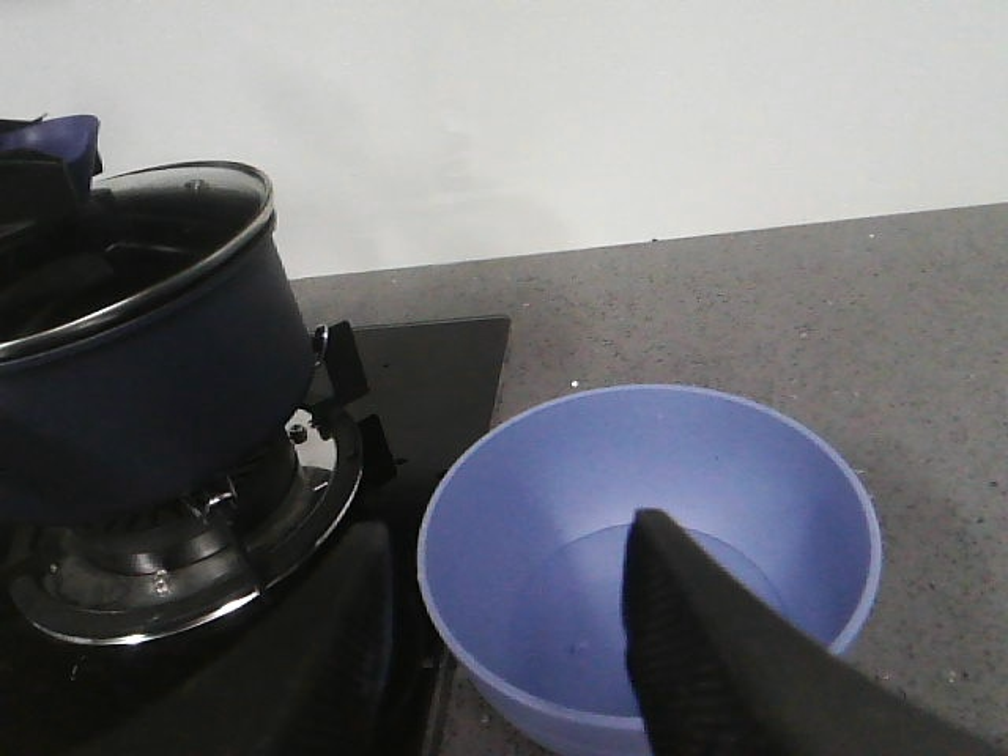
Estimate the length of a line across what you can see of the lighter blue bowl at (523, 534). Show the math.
True span ≈ 14.6 cm
Edges: (452, 651), (836, 453)
Span in pixels = √((836 − 452)² + (651 − 453)²) = 432 px
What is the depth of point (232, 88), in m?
0.557
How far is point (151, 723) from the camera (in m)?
0.066
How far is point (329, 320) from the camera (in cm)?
57.1
